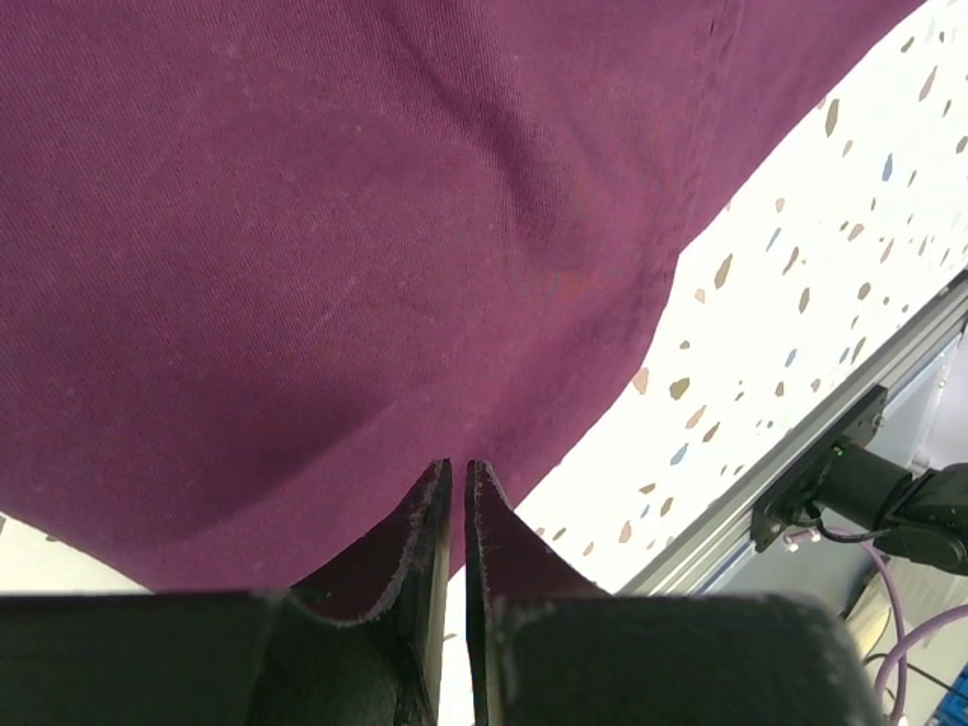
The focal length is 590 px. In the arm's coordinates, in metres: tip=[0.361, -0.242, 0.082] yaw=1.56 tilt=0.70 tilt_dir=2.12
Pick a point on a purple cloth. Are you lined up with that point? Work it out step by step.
Purple cloth: pixel (330, 245)
Where the gripper would land, going straight down: (389, 399)
Gap right in the image ≈ -0.012 m
Gap up in the image ≈ 0.049 m
Image right, in the arm's axes = (cos(yaw), sin(yaw)) = (cos(1.56), sin(1.56)) = (0.011, 1.000)
Image up, in the arm's axes = (-sin(yaw), cos(yaw)) = (-1.000, 0.011)
Move = gap right × image right + gap up × image up = -0.012 × (0.011, 1.000) + 0.049 × (-1.000, 0.011) = (-0.049, -0.011) m
New position = tip + move = (0.361, -0.242) + (-0.049, -0.011) = (0.312, -0.253) m
Length of the move = √((-0.049)² + (-0.011)²) = 0.050 m
Lined up (within 0.02 m)? 0.050 ≥ 0.02, so no
